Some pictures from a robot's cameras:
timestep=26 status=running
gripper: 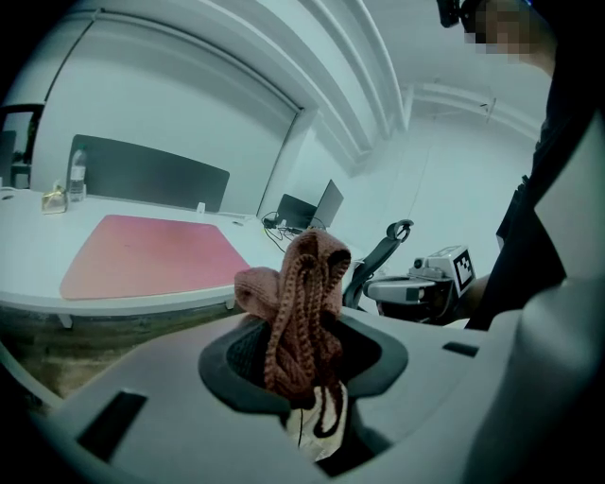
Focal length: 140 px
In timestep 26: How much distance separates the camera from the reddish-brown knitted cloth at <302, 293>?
3.3 inches
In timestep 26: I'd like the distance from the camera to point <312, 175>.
48.5 inches
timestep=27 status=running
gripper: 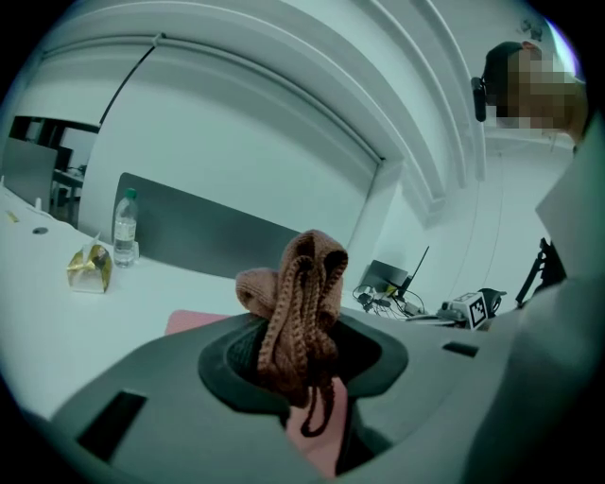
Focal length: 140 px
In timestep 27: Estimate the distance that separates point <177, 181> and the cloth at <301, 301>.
30.1 inches
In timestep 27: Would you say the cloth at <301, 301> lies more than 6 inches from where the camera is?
No
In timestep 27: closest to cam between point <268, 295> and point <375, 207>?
Point <268, 295>
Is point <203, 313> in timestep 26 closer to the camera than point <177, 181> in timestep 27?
No
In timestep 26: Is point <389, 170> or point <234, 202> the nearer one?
Point <234, 202>
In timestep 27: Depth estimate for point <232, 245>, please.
17.6 inches
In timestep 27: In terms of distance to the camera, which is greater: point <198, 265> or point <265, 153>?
Point <265, 153>
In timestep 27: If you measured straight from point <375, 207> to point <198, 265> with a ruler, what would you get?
43.4 inches
